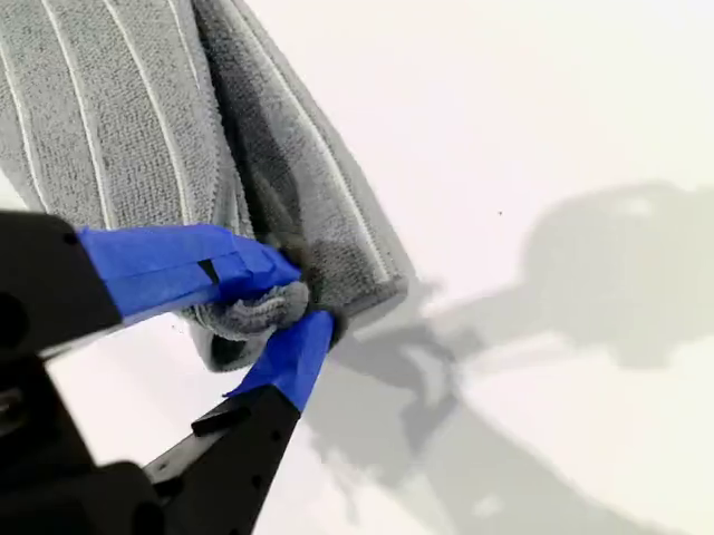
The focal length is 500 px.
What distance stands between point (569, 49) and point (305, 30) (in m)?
0.078

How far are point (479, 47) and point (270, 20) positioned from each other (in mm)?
66

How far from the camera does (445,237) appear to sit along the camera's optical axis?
168 millimetres

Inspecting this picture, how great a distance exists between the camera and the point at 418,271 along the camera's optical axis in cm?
17.6

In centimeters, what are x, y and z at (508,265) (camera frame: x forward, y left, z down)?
(16.4, -4.8, 0.0)

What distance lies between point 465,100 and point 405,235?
0.047 m

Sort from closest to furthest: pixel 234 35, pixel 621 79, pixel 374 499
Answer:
pixel 621 79 → pixel 234 35 → pixel 374 499

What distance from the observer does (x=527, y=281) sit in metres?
0.164

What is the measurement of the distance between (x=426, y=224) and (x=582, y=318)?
0.188 ft

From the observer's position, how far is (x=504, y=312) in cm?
16.9

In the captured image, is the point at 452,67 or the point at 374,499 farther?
the point at 374,499

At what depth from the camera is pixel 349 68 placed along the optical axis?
157 mm

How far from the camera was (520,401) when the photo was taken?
0.172 metres

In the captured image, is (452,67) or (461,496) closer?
(452,67)

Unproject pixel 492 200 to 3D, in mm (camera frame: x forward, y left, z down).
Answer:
(158, -41, -21)

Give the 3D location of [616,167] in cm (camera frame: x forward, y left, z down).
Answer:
(14.3, -7.2, -2.8)

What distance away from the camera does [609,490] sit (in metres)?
0.163

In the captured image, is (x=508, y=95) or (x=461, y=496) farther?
(x=461, y=496)

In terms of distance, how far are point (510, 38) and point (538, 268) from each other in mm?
69

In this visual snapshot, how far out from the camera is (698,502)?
15.0 cm

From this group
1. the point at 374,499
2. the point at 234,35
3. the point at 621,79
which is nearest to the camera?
the point at 621,79

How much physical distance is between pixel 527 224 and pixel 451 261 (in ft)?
0.090

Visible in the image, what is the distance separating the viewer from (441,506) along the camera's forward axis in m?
0.192
